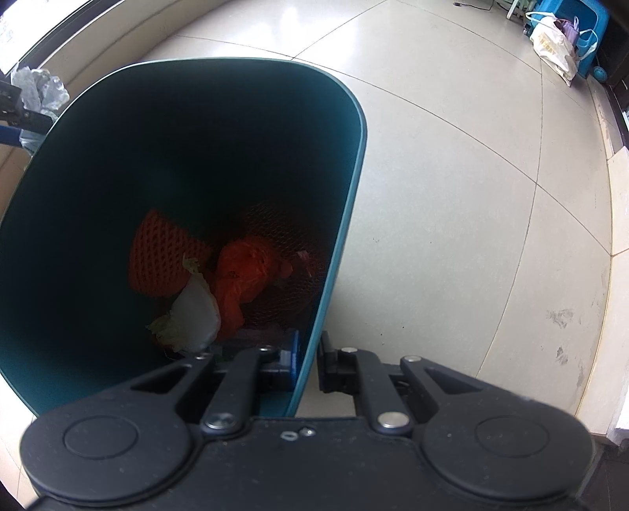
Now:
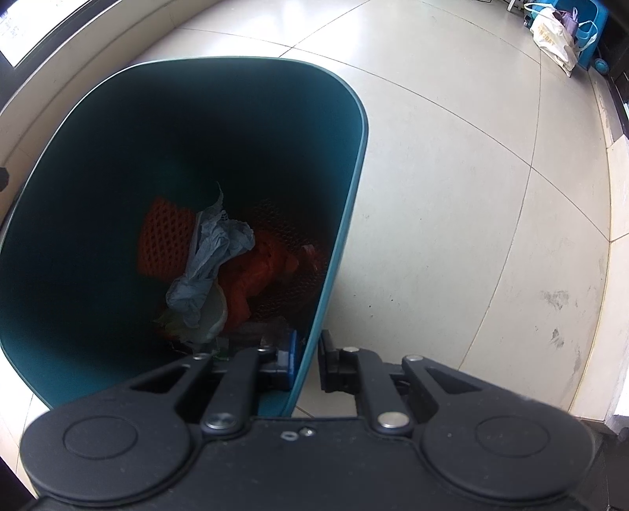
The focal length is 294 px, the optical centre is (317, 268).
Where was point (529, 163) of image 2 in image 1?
[534, 179]
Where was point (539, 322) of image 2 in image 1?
[545, 340]
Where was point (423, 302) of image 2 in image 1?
[434, 327]
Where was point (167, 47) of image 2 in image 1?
[160, 54]
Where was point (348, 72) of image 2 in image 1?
[352, 83]
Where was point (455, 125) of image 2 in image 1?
[461, 140]
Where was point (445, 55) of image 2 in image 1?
[448, 66]
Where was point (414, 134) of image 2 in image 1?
[422, 151]
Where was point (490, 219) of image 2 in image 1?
[498, 239]
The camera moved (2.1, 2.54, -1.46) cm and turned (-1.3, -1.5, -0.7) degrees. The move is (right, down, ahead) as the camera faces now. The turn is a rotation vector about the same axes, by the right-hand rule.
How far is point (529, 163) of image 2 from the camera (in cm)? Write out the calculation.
Match in image 1: (534, 179)
Lens distortion: too large to triangulate
Depth by eye ≈ 42.6 cm
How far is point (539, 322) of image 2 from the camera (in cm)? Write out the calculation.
Match in image 1: (545, 340)
Lens distortion: too large to triangulate
Depth by eye ≈ 35.0 cm
